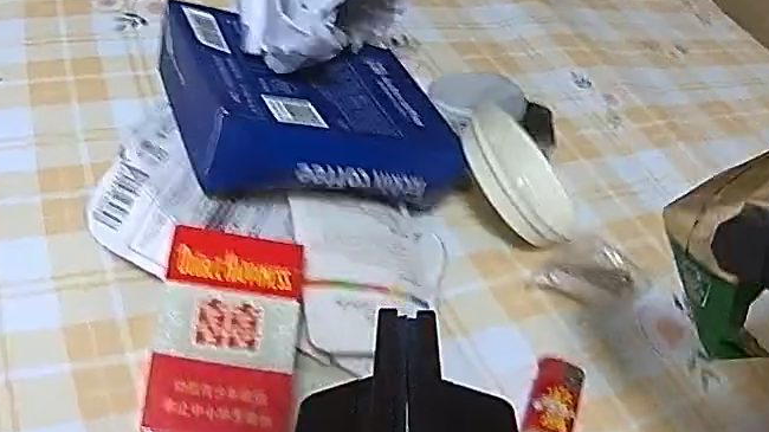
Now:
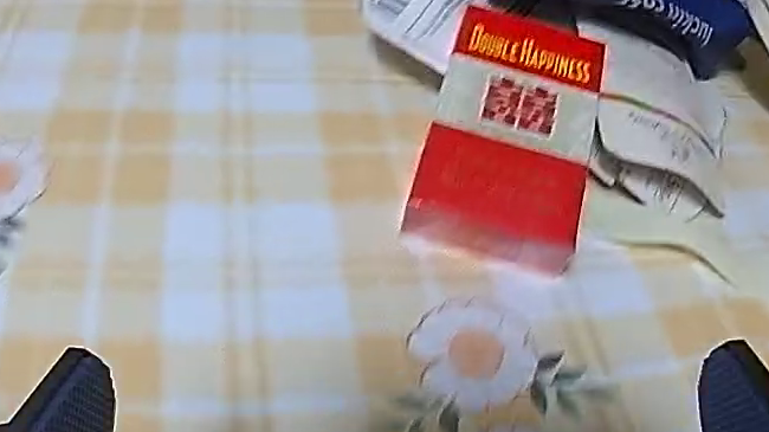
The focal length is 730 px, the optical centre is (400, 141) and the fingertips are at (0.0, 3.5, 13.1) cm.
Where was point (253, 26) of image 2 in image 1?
[0, 232]
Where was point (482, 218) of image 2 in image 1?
out of view
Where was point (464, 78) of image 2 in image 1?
[175, 305]
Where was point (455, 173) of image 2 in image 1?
[176, 400]
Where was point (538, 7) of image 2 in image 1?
[249, 195]
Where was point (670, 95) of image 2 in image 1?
[379, 262]
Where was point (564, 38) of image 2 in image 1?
[265, 244]
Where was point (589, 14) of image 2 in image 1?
[300, 192]
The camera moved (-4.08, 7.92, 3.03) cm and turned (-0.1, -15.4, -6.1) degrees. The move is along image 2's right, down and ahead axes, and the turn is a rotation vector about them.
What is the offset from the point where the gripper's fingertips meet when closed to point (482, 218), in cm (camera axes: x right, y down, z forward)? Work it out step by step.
In image 1: out of view, so can't triangulate
Depth ≈ 22.6 cm
Right of the camera = (x - centre x) · depth / focal length = (482 - 400) · 22.6 / 730 = 2.5 cm
Down from the camera = (y - centre y) · depth / focal length = (218 - 141) · 22.6 / 730 = 2.4 cm
Offset = (right, down, depth) - fingertips = (2.5, 2.4, 22.6) - (0.0, 3.5, 13.1) = (2.5, -1.1, 9.5) cm
If I closed now, would that point be between the fingertips? no
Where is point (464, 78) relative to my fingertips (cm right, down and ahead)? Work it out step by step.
In image 1: (175, 305)
Lens distortion: small
Without the rotation = (175, 305) rotated by (0.1, 15.4, 6.1) degrees = (363, 283)
Disparity in y = 283 - 78 = 205 px
Pixels from centre = 283 - 141 = 142 px
Depth = (focal length · move down - pixels from centre · move ahead) / disparity = (730 · 7.92 - 142 · 3.03) / 205 = (5781.6 - 430.26) / 205 = 5351.34 / 205 = 26.1 cm
Right of the camera = (x - centre x) · depth / focal length = (464 - 400) · 26.1 / 730 = 2.3 cm
Down from the camera = (y - centre y) · depth / focal length = (78 - 141) · 26.1 / 730 = -2.3 cm
Offset = (right, down, depth) - fingertips = (2.3, -2.3, 26.1) - (0.0, 3.5, 13.1) = (2.3, -5.8, 13.0) cm
If I closed now, would that point be between the fingertips? no
